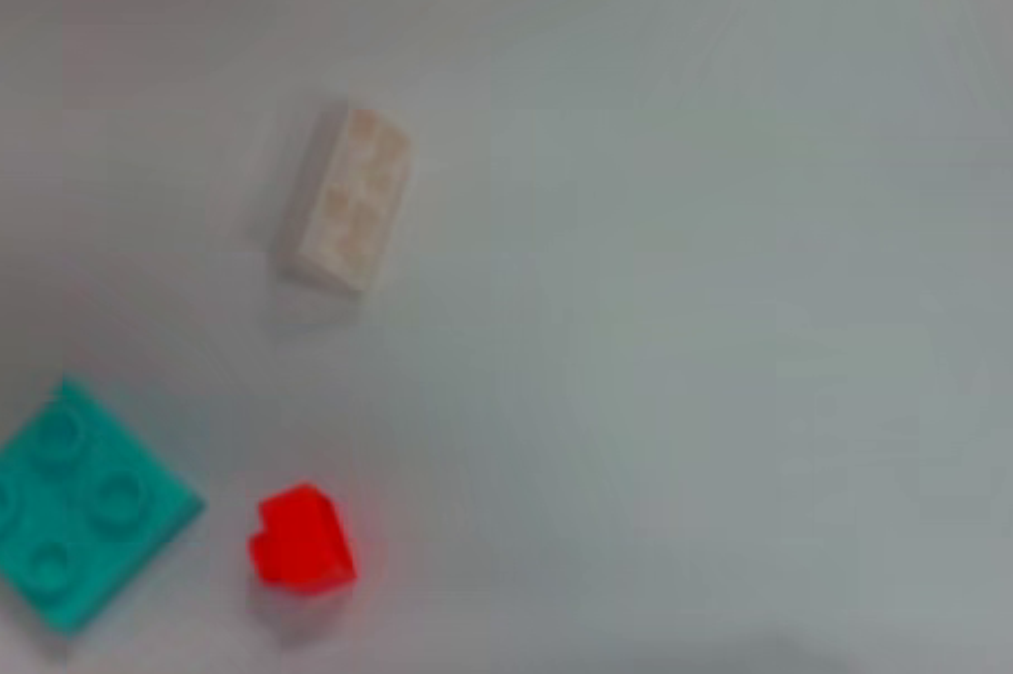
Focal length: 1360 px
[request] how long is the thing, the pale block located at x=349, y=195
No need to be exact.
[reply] I make the pale block located at x=349, y=195 about 3 centimeters.
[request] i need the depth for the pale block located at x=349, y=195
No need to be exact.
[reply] That's 25 centimeters.
